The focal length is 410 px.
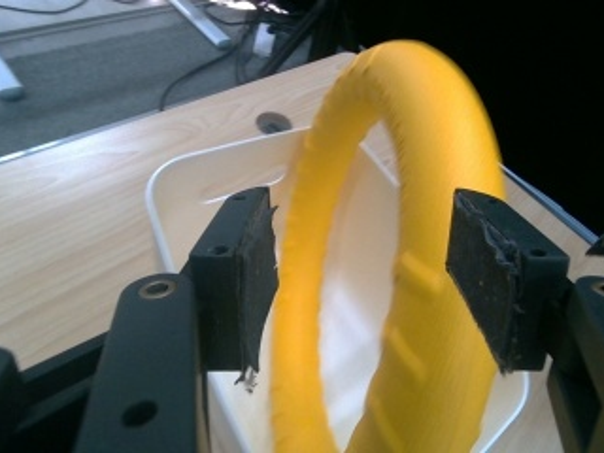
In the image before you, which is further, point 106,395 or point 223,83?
point 223,83

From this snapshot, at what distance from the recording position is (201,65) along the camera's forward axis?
166.1 centimetres

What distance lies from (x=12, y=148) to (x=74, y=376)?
145.0cm

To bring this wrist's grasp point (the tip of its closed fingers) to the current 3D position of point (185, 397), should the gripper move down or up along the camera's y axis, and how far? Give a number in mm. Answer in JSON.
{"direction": "down", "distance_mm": 26}

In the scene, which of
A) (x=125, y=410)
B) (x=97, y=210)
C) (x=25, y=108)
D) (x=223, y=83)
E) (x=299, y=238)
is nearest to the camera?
(x=125, y=410)

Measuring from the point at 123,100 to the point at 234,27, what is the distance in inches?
26.46

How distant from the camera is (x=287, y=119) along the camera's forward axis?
569 mm

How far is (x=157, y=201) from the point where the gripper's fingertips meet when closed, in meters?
0.213

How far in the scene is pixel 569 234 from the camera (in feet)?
1.763

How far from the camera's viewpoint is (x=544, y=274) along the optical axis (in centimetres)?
7.3

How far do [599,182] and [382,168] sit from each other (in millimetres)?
1296

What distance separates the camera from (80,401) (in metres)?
0.068

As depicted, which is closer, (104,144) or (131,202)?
(131,202)

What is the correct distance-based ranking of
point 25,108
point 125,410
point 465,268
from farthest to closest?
1. point 25,108
2. point 465,268
3. point 125,410

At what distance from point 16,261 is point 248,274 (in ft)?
1.256

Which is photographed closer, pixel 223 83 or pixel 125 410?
pixel 125 410

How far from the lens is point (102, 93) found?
4.770 feet

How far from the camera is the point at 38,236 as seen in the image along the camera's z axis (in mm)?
398

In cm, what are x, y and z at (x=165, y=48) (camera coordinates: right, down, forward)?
(-53.9, -70.9, 167.2)

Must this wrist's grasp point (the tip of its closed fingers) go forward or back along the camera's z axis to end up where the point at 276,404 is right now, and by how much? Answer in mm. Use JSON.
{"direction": "forward", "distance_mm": 211}

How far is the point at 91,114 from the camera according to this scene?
139.2cm

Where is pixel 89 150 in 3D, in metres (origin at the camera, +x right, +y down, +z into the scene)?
(-0.232, -0.084, 0.469)

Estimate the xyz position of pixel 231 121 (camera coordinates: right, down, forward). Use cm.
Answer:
(-9.0, -13.6, 54.2)

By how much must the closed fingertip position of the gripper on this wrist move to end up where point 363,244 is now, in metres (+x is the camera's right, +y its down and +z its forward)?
(0.045, 0.021, 0.276)

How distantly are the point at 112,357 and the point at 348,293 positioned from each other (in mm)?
365

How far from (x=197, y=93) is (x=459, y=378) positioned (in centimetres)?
158.3

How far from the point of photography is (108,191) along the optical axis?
17.41 inches
